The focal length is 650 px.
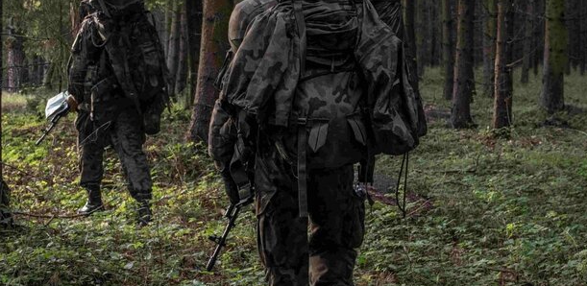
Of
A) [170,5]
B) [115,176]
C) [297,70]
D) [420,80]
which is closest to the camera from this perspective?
[297,70]

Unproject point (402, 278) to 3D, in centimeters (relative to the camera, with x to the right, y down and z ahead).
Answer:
(82, 104, 521)

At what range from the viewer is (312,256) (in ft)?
12.9

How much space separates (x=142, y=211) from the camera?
23.5ft

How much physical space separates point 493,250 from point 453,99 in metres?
10.2

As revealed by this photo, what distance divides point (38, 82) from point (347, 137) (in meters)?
17.7

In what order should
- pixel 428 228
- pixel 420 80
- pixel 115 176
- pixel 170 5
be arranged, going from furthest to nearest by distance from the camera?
pixel 420 80 > pixel 170 5 > pixel 115 176 > pixel 428 228

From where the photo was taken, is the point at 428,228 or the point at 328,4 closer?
the point at 328,4

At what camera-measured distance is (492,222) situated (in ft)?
22.3

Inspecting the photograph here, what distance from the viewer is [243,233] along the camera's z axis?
20.6ft

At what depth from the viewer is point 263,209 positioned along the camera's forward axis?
3.74 metres

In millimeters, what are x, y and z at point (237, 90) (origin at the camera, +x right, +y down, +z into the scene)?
(-310, -290, 3590)

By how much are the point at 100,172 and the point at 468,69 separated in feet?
36.4

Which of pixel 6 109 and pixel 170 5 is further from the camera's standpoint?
pixel 170 5

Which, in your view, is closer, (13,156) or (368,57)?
(368,57)

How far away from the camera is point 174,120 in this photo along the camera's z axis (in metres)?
13.3

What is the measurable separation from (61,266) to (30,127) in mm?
9657

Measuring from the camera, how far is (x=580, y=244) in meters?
5.77

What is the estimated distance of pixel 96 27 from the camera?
7168 mm

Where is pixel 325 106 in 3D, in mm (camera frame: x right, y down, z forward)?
(170, -206, 3638)

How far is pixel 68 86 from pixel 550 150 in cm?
848

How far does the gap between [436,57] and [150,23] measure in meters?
48.4

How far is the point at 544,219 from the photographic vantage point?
265 inches
